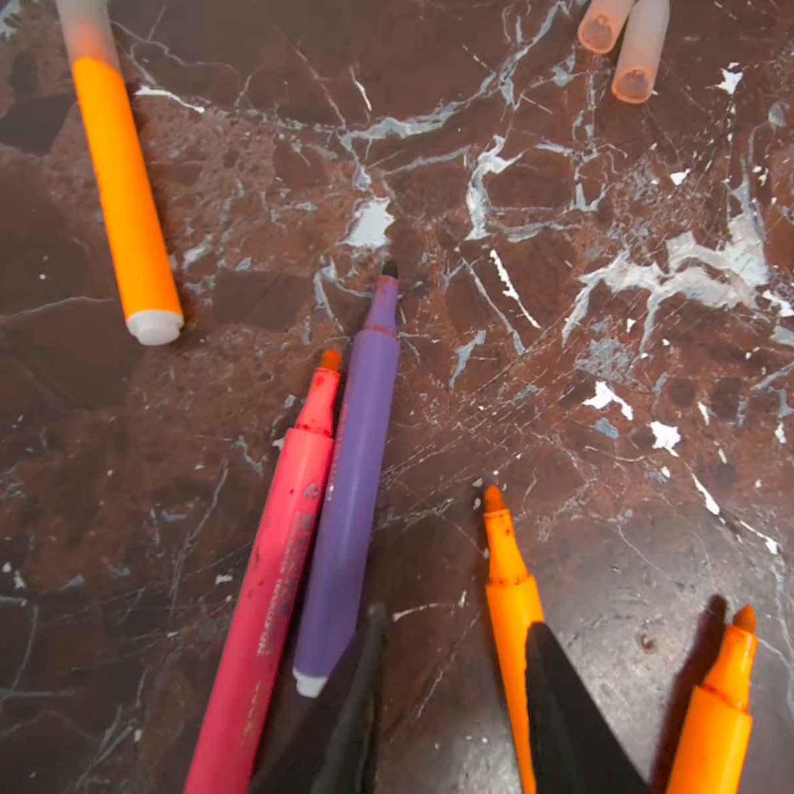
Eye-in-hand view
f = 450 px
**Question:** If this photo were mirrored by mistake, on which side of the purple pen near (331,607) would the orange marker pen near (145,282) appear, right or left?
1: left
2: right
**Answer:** 2: right

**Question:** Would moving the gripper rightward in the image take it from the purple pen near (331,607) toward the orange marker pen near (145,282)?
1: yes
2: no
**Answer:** 2: no

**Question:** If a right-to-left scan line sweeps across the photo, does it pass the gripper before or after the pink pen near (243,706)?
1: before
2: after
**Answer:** 1: before

